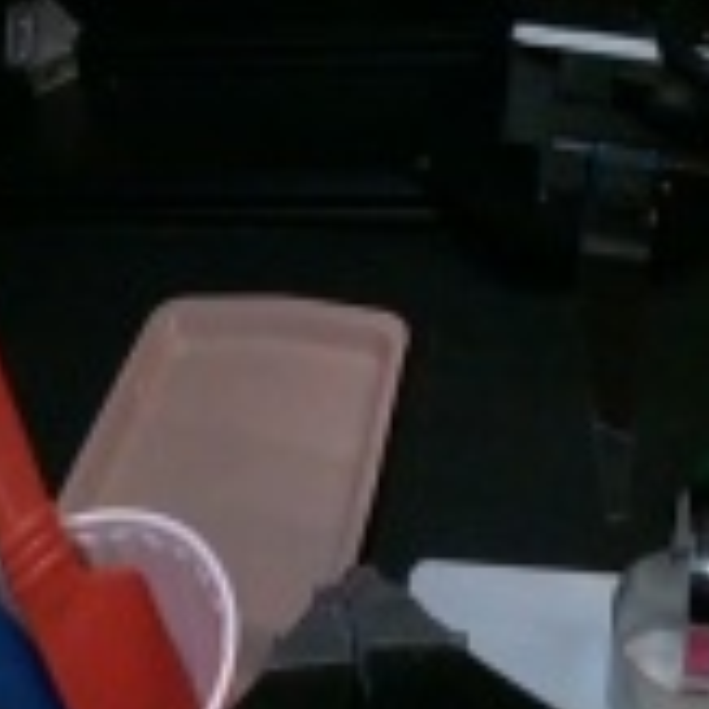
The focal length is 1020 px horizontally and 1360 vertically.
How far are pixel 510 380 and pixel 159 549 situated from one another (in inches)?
9.66

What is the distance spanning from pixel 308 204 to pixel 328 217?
0.56 inches

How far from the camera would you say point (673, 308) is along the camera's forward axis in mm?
547

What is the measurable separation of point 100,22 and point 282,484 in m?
0.424

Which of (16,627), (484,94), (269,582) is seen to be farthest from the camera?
(484,94)

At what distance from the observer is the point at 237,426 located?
0.520 m

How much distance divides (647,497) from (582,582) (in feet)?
0.166

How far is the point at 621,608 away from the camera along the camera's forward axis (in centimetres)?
37.8

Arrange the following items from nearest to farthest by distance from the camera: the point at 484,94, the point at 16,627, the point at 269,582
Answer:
the point at 16,627 < the point at 269,582 < the point at 484,94

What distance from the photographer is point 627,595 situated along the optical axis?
1.236ft

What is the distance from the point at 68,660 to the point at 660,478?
27.9cm

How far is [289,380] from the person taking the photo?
538 mm

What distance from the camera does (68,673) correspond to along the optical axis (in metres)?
0.310

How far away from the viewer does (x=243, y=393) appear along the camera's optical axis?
21.10 inches

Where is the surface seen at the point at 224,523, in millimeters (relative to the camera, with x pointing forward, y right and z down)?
(476, -61, 60)

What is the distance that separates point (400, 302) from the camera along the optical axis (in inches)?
22.69

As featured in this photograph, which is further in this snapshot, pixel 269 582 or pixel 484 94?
pixel 484 94

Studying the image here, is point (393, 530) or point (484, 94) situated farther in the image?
point (484, 94)

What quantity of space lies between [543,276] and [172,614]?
31.0 centimetres

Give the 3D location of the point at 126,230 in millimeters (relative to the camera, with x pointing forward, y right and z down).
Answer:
(657, -147, -59)

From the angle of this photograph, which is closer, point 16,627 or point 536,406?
point 16,627

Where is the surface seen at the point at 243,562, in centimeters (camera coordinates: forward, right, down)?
(45.8, -5.0, 7.1)

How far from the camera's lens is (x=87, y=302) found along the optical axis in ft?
2.001
